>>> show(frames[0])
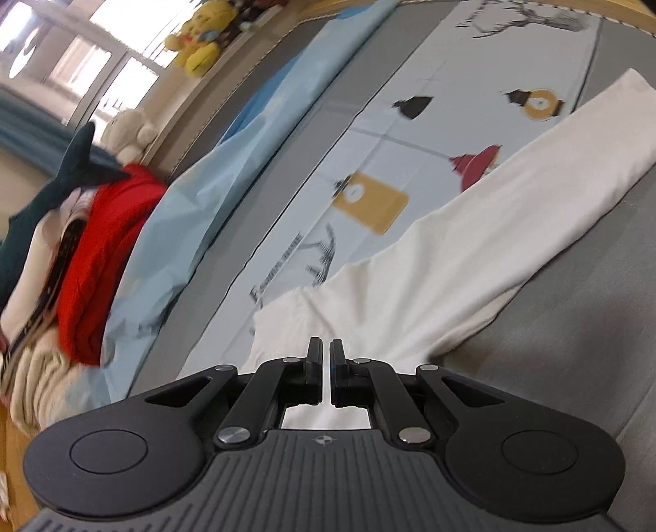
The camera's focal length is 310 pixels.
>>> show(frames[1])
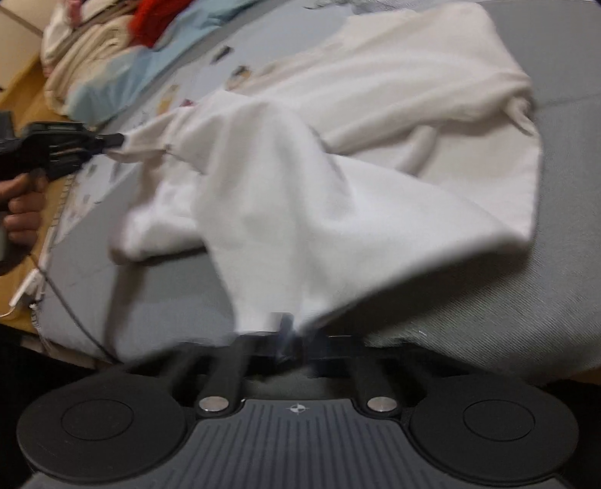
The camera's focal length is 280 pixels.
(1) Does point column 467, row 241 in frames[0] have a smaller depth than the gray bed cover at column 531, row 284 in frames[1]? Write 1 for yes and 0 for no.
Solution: 0
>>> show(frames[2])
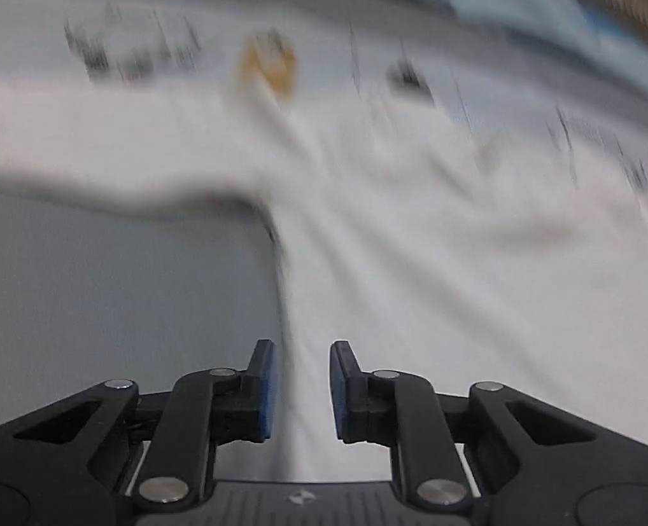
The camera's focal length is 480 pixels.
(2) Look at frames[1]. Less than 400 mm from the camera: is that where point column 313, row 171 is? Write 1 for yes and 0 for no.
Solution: 1
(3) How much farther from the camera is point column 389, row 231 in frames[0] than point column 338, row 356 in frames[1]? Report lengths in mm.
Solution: 257
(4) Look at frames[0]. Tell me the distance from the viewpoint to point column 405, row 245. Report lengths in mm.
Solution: 325
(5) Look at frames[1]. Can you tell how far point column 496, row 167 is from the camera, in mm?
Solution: 152
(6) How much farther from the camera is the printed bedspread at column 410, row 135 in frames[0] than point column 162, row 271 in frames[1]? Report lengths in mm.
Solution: 73
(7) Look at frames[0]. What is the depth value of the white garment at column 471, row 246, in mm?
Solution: 275
